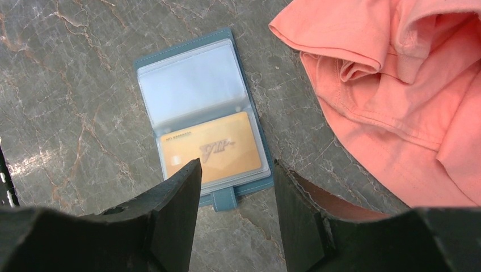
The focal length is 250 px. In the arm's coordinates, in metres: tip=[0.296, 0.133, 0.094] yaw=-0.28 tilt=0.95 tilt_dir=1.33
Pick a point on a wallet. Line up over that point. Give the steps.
Wallet: pixel (191, 76)
Where the gripper would land: (242, 160)
Offset right in the picture ≈ -0.047 m
Offset up in the picture ≈ 0.078 m
Picture right, in the arm's axes = (cos(yaw), sin(yaw)) = (cos(-0.28), sin(-0.28)) = (0.961, -0.276)
Picture up, in the arm's axes = (-sin(yaw), cos(yaw)) = (0.276, 0.961)
Move = offset right × picture right + offset up × picture up = -0.047 × (0.961, -0.276) + 0.078 × (0.276, 0.961) = (-0.024, 0.088) m
Goal = tip + move = (0.296, 0.133) + (-0.024, 0.088) = (0.272, 0.221) m
Distance to move = √((-0.024)² + 0.088²) = 0.091 m
Lined up before moving (within 0.02 m)? 0.091 ≥ 0.02, so no
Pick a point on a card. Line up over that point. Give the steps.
Card: pixel (218, 141)
Where the gripper would land: (242, 160)
Offset right in the picture ≈ -0.023 m
Offset up in the picture ≈ 0.017 m
Picture right, in the arm's axes = (cos(yaw), sin(yaw)) = (cos(-0.28), sin(-0.28)) = (0.961, -0.276)
Picture up, in the arm's axes = (-sin(yaw), cos(yaw)) = (0.276, 0.961)
Move = offset right × picture right + offset up × picture up = -0.023 × (0.961, -0.276) + 0.017 × (0.276, 0.961) = (-0.017, 0.023) m
Goal = tip + move = (0.296, 0.133) + (-0.017, 0.023) = (0.279, 0.156) m
Distance to move = √((-0.017)² + 0.023²) = 0.029 m
Lined up before moving (within 0.02 m)? 0.029 ≥ 0.02, so no
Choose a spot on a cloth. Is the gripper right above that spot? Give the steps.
Cloth: pixel (391, 51)
Where the gripper would land: (242, 160)
Offset right in the picture ≈ 0.119 m
Offset up in the picture ≈ 0.087 m
Picture right, in the arm's axes = (cos(yaw), sin(yaw)) = (cos(-0.28), sin(-0.28)) = (0.961, -0.276)
Picture up, in the arm's axes = (-sin(yaw), cos(yaw)) = (0.276, 0.961)
Move = offset right × picture right + offset up × picture up = 0.119 × (0.961, -0.276) + 0.087 × (0.276, 0.961) = (0.138, 0.051) m
Goal = tip + move = (0.296, 0.133) + (0.138, 0.051) = (0.434, 0.184) m
Distance to move = √(0.138² + 0.051²) = 0.147 m
Lined up (within 0.02 m)? 0.147 ≥ 0.02, so no
